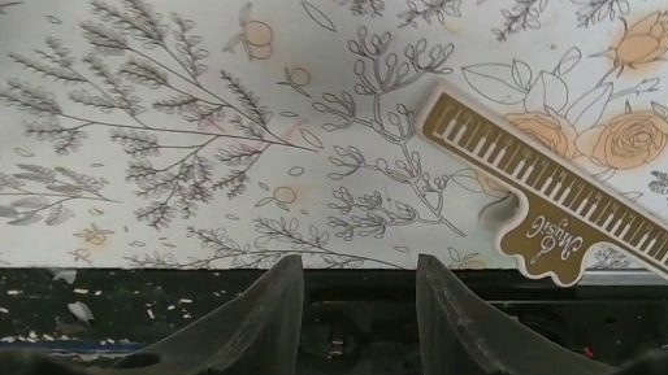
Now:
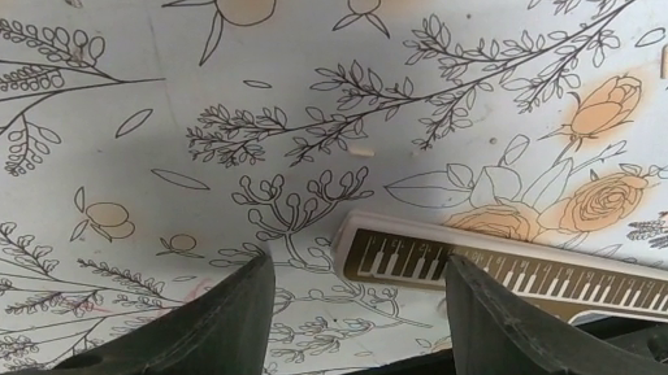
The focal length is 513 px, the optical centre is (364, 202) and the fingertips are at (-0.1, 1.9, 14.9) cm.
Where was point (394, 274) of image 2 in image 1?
[460, 144]
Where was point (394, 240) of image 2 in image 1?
[467, 113]
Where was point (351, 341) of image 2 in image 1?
[395, 230]
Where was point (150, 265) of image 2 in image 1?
[269, 92]
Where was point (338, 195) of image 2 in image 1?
[426, 65]
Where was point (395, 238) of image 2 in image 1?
[468, 111]
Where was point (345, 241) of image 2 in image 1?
[421, 105]
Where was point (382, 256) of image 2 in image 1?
[455, 124]
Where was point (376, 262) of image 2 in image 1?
[449, 127]
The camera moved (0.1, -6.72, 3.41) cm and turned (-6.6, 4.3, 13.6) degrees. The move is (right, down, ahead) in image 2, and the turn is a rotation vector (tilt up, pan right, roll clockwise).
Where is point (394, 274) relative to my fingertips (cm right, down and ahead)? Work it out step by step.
Same point in image 1: (460, 144)
Lens distortion: small
With the camera's turn undone = (460, 144) rotated by (6.6, -4.3, -13.6) degrees = (399, 68)
Disparity in y = 68 − 274 = -206 px
Pixels from centre = 68 − 202 = -134 px
Depth = (focal length × move down − pixels from centre × move ahead) ÷ disparity = (513 × (-6.72) − (-134) × 3.41) ÷ (-206) = (-3447.36 − (-456.94)) ÷ (-206) = -2990.42 ÷ (-206) = 14.5 cm
Right of the camera = (x − centre x) × depth ÷ focal length = (394 − 364) × 14.5 ÷ 513 = 0.8 cm
Down from the camera = (y − centre y) × depth ÷ focal length = (274 − 202) × 14.5 ÷ 513 = 2.0 cm
Offset = (right, down, depth) − fingertips = (0.8, 2.0, 14.5) − (-0.1, 1.9, 14.9) = (0.9, 0.1, -0.4) cm
Between the fingers? yes
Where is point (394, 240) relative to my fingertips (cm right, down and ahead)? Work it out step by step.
Same point in image 1: (467, 113)
Lens distortion: small
With the camera's turn undone = (467, 113) rotated by (6.6, -4.3, -13.6) degrees = (399, 35)
Disparity in y = 35 − 240 = -205 px
Pixels from centre = 35 − 202 = -167 px
Depth = (focal length × move down − pixels from centre × move ahead) ÷ disparity = (513 × (-6.72) − (-167) × 3.41) ÷ (-205) = (-3447.36 − (-569.47)) ÷ (-205) = -2877.89 ÷ (-205) = 14.0 cm
Right of the camera = (x − centre x) × depth ÷ focal length = (394 − 364) × 14.0 ÷ 513 = 0.8 cm
Down from the camera = (y − centre y) × depth ÷ focal length = (240 − 202) × 14.0 ÷ 513 = 1.0 cm
Offset = (right, down, depth) − fingertips = (0.8, 1.0, 14.0) − (-0.1, 1.9, 14.9) = (0.9, -0.9, -0.9) cm
Between the fingers? maybe
